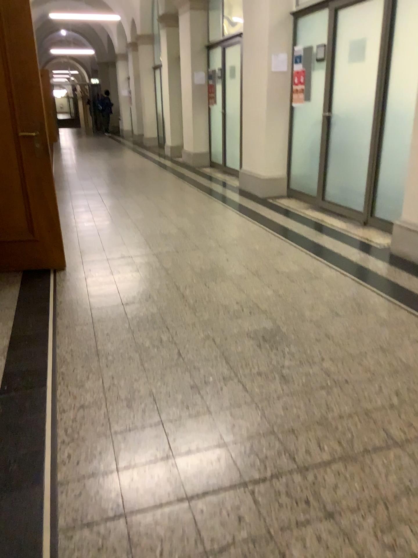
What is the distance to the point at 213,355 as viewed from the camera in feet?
7.75

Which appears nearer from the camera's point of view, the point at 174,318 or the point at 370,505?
the point at 370,505

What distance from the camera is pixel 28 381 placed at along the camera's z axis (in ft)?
7.05

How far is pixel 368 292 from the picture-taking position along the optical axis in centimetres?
312

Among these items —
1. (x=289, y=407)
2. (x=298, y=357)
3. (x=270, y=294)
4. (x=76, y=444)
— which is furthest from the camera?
(x=270, y=294)

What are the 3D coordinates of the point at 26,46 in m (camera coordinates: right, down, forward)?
(-1.22, -1.52, 3.10)

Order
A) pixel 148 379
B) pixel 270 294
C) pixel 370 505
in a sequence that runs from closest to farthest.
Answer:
pixel 370 505, pixel 148 379, pixel 270 294

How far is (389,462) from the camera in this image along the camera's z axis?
1.64m

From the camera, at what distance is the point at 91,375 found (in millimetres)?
2199

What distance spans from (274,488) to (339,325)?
132 centimetres

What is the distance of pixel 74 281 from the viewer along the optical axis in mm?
3385

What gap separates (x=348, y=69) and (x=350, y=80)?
121 millimetres

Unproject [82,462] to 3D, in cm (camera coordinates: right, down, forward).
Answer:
(-45, 68, 166)

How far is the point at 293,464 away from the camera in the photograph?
1.63 m

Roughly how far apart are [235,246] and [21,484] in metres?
2.92

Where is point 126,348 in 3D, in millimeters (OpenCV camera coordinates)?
(-432, 400, 2434)

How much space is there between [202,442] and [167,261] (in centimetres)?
218

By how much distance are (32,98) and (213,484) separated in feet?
9.14

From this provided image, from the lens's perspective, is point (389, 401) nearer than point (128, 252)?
Yes

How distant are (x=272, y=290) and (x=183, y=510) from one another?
1.92 meters

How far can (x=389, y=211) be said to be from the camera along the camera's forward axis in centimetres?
453

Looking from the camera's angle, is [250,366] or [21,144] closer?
[250,366]

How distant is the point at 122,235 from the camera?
14.8 feet
